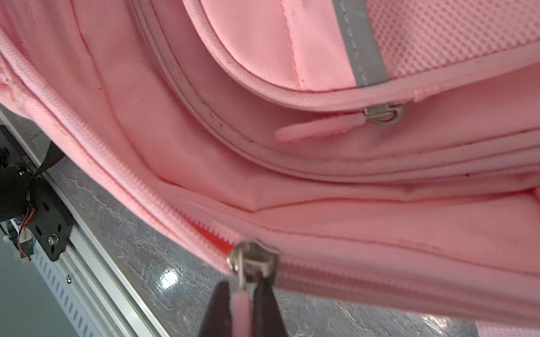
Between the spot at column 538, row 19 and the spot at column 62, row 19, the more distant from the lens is the spot at column 62, row 19.
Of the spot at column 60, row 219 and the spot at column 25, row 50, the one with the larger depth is the spot at column 60, row 219.
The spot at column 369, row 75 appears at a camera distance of 11.3 cm.
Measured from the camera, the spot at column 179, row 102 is 15.3 cm away.
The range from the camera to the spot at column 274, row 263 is 10.1 cm.
